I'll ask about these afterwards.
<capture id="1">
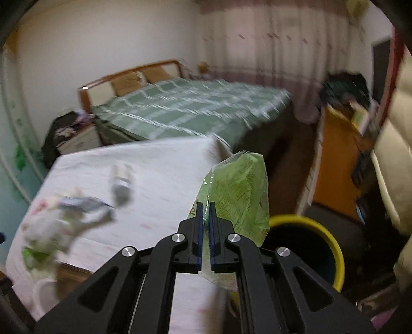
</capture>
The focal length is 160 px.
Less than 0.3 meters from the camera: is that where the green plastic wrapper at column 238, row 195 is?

yep

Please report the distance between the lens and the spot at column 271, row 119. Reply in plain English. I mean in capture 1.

Roughly 1.080 meters from the viewpoint.

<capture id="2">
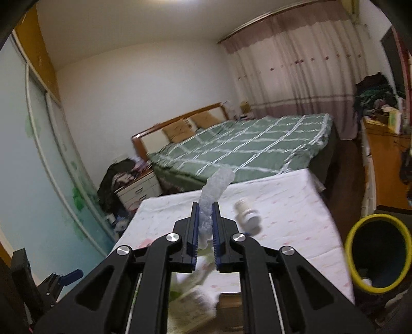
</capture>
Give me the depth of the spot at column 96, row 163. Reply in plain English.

1.935 meters, roughly.

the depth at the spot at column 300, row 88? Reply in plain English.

Estimated at 2.197 meters.

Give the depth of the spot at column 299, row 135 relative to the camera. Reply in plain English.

1.237 meters.

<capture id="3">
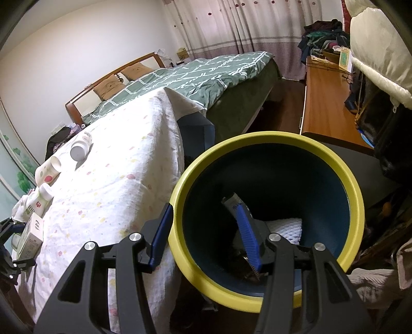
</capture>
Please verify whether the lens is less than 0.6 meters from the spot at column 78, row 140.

yep

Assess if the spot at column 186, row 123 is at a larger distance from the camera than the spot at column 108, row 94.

nope

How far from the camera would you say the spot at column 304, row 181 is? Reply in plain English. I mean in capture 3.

0.212 meters from the camera.

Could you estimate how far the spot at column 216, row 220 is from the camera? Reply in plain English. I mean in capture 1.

That's 0.100 meters.

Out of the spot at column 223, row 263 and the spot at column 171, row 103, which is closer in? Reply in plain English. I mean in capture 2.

That's the spot at column 223, row 263.

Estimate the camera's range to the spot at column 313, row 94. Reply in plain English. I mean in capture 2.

Roughly 2.046 meters.

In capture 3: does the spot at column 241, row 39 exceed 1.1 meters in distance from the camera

yep

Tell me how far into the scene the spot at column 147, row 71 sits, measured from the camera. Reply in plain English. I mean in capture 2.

Its depth is about 2.212 meters.

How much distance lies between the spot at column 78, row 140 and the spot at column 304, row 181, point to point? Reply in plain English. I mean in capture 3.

About 0.443 meters.

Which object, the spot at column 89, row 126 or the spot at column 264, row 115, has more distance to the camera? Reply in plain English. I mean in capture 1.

The spot at column 89, row 126 sits farther back.

